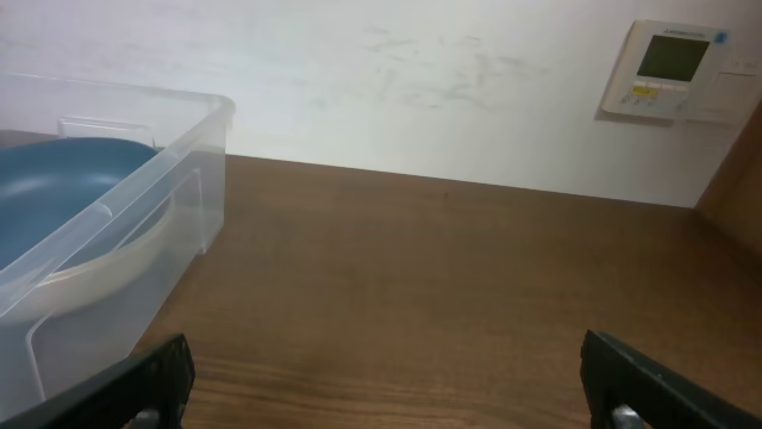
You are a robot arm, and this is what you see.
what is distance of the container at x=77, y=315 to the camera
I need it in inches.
8.2 in
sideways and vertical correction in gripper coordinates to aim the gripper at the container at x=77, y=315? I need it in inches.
left: 6.4 in; down: 2.6 in
